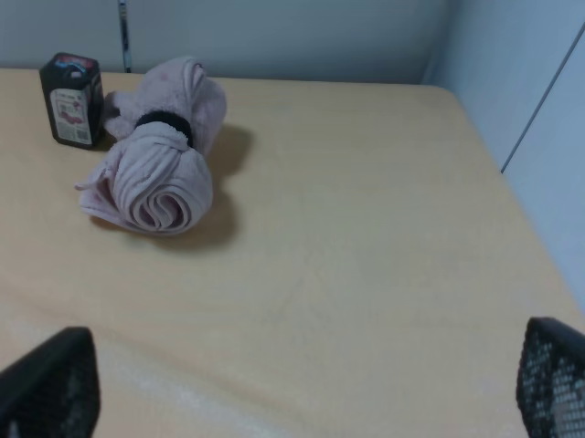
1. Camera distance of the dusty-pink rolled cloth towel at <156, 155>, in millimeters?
438 millimeters
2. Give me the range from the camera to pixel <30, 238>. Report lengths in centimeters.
46.5 centimeters
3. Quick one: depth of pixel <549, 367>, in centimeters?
10.1 centimeters
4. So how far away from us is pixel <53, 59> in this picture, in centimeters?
51.2 centimeters
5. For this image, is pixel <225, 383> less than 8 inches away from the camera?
No
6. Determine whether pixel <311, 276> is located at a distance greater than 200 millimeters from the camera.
Yes
